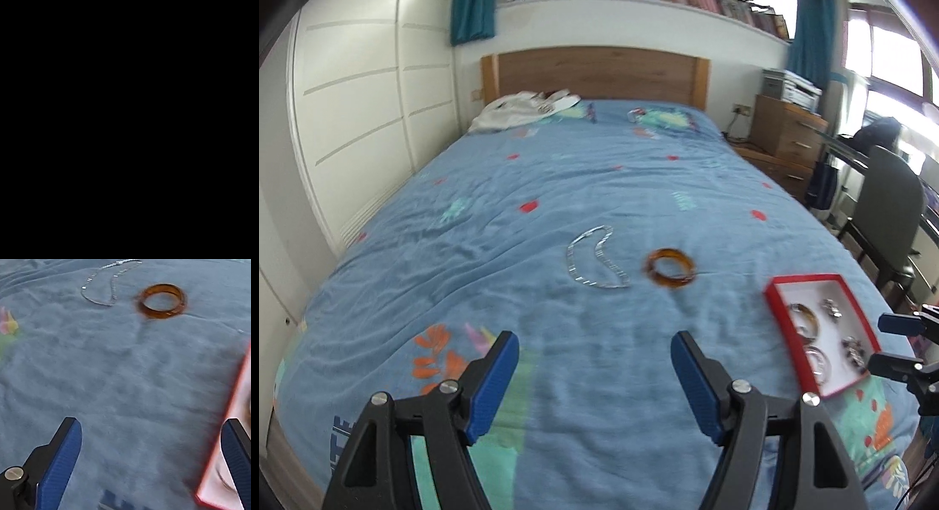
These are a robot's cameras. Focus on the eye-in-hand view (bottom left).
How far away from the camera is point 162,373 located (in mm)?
326

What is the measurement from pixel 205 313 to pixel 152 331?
0.088m

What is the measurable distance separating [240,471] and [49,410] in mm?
281

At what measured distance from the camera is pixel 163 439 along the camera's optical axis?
28.0cm

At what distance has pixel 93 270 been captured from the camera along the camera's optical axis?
0.482m

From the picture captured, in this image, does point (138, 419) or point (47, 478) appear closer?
point (47, 478)

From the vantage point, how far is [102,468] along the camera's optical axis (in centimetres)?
27.7

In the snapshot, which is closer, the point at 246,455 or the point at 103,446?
the point at 246,455

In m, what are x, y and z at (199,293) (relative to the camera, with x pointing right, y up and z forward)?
(0.121, 0.151, 0.402)

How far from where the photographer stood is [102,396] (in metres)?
0.328

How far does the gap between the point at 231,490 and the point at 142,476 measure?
0.311 feet

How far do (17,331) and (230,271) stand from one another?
40.7 centimetres

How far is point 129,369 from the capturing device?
13.42 inches

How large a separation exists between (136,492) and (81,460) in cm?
7.1

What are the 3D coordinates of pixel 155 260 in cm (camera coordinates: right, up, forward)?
(5.6, 24.2, 47.0)

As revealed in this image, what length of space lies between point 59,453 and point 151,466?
7.57 inches

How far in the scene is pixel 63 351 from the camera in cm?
38.1

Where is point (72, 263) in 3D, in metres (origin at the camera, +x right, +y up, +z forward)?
(-0.118, 0.256, 0.509)

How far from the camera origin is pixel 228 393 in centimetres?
29.1

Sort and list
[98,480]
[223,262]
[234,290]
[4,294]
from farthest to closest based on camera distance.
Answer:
1. [4,294]
2. [223,262]
3. [234,290]
4. [98,480]

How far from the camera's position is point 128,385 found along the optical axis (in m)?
0.328

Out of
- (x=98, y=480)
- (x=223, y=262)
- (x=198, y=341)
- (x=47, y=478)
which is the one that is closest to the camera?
(x=47, y=478)

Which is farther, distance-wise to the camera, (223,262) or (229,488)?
(223,262)
